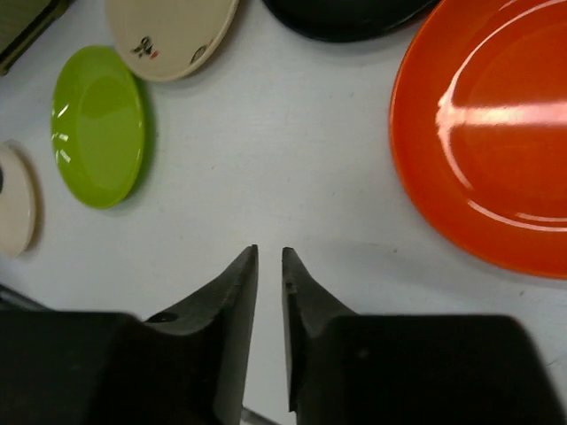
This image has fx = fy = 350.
> The spot at [547, 170] — depth? Give it in mm. Number only.
161
> Is the spot at [40, 235] at a shallower depth than the spot at [467, 213]?
no
> How big is the depth gap between the spot at [208, 249] and the spot at [454, 268]? Give it in mm. Number only.
98
> Let me know the depth of the spot at [143, 241]. Give it in mm. Number only.
334
